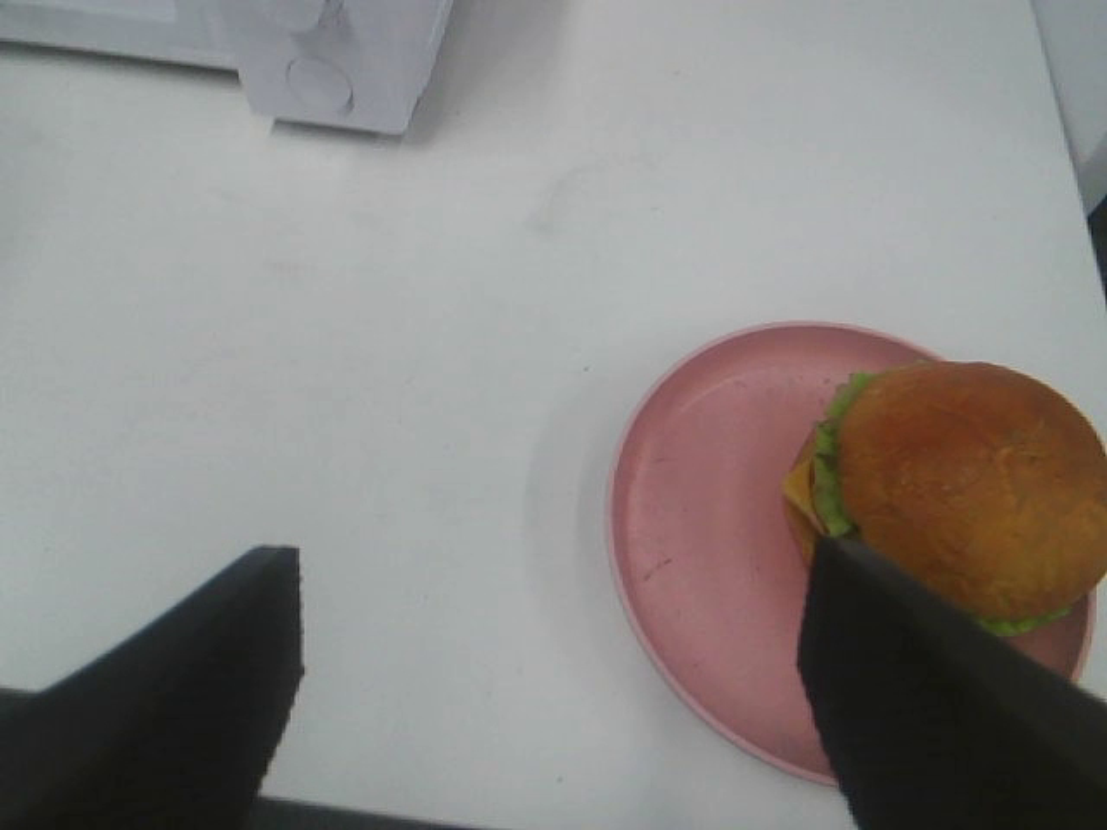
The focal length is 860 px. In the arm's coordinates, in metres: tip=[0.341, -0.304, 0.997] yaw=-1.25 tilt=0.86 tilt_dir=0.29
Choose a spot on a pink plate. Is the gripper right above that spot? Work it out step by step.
Pink plate: pixel (710, 521)
Where the gripper would land: (518, 768)
Gap right in the picture ≈ 0.088 m
Gap up in the picture ≈ 0.103 m
Picture right, in the arm's axes = (cos(yaw), sin(yaw)) = (cos(-1.25), sin(-1.25)) = (0.315, -0.949)
Picture up, in the arm's axes = (-sin(yaw), cos(yaw)) = (0.949, 0.315)
Move = gap right × picture right + gap up × picture up = 0.088 × (0.315, -0.949) + 0.103 × (0.949, 0.315) = (0.125, -0.051) m
New position = tip + move = (0.341, -0.304) + (0.125, -0.051) = (0.466, -0.355) m
Distance to move = √(0.125² + (-0.051)²) = 0.135 m
Lined up (within 0.02 m)? 0.135 ≥ 0.02, so no
